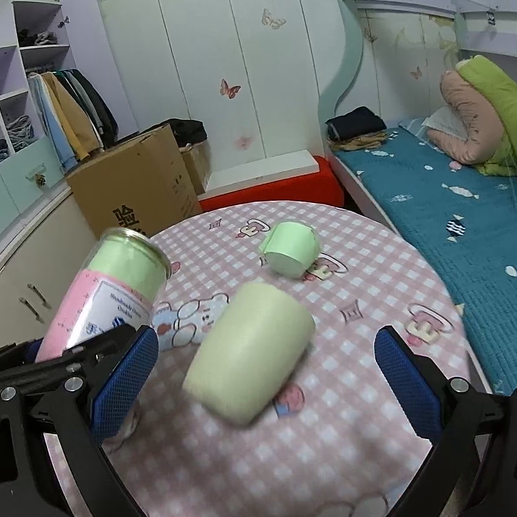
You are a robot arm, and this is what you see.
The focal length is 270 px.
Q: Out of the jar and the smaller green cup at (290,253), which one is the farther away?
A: smaller green cup
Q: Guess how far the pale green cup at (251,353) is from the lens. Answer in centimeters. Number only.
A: 18.4
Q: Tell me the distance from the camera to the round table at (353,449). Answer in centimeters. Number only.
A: 16.0
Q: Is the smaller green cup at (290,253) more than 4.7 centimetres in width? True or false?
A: True
